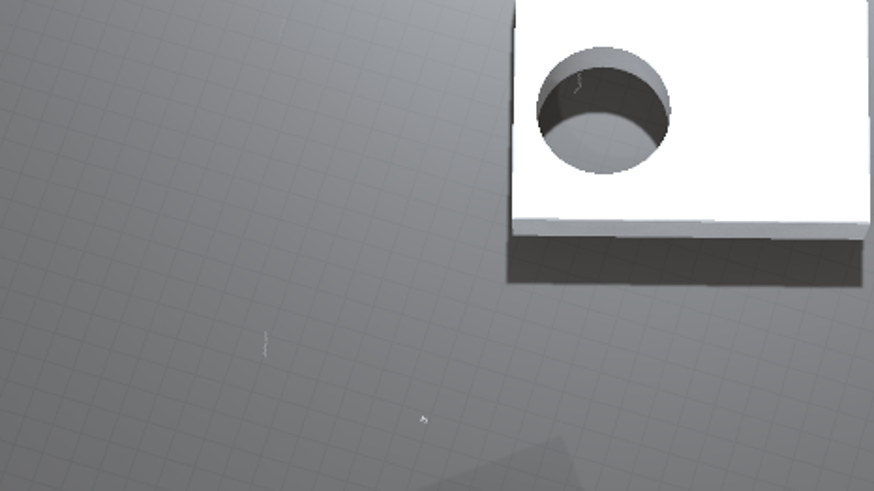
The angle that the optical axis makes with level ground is 72 degrees.
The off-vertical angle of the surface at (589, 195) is 90 degrees.
